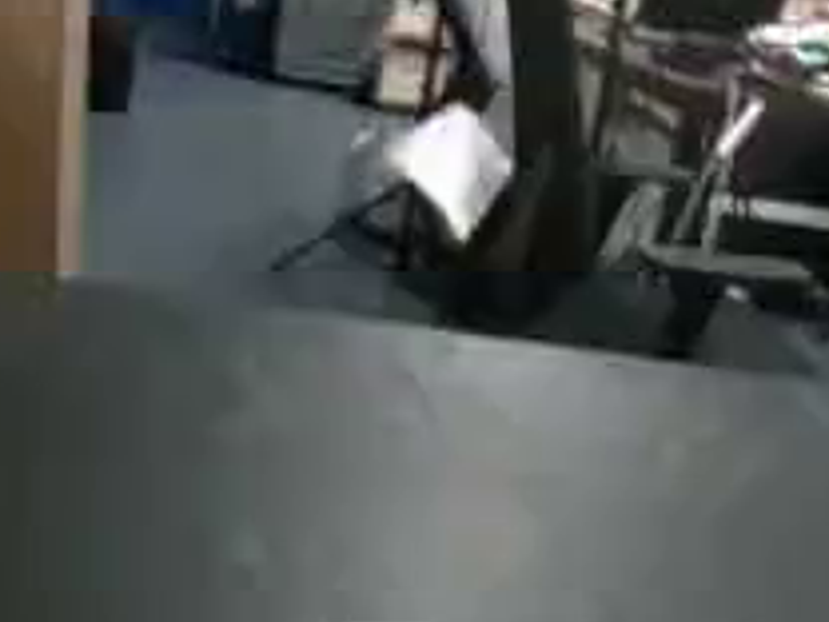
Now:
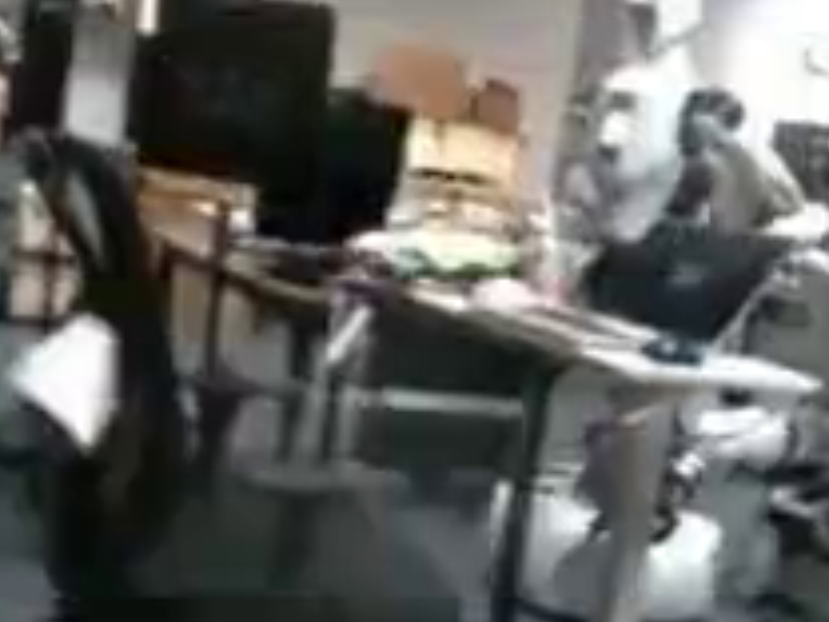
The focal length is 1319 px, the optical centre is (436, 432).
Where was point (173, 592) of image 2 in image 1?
hidden
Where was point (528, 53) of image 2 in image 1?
out of view
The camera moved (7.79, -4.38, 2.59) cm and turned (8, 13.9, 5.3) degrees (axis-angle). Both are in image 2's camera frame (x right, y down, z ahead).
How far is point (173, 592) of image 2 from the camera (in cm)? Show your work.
Match in image 1: hidden, so can't triangulate
Depth ≈ 161.4 cm
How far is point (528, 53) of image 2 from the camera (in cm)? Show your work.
Match in image 1: out of view, so can't triangulate
Depth ≈ 636.0 cm
